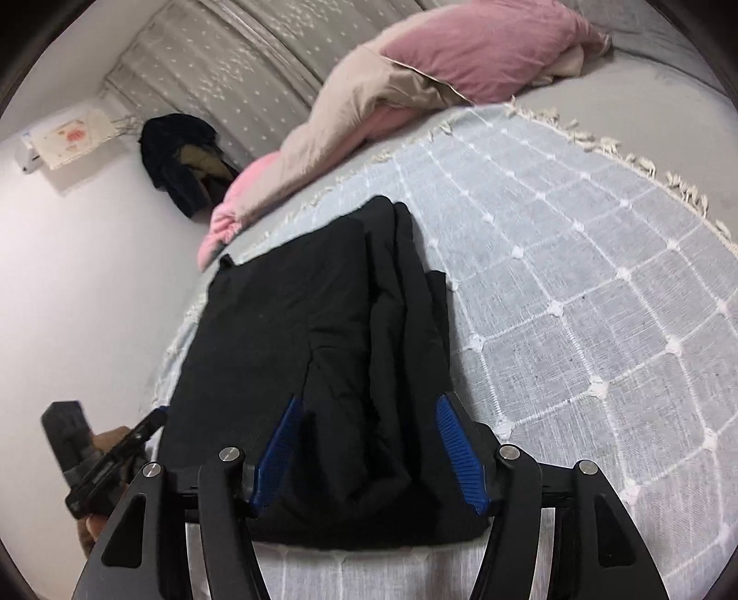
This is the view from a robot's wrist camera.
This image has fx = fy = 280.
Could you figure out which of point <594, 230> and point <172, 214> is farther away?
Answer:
point <172, 214>
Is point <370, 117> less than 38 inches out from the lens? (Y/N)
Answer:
Y
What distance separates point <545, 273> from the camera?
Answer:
8.2 inches
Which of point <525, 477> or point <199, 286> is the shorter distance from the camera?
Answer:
point <525, 477>
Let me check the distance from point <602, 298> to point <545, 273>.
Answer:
2.3 inches
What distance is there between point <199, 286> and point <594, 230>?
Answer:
45.9 inches
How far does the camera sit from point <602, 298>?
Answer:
6.5 inches
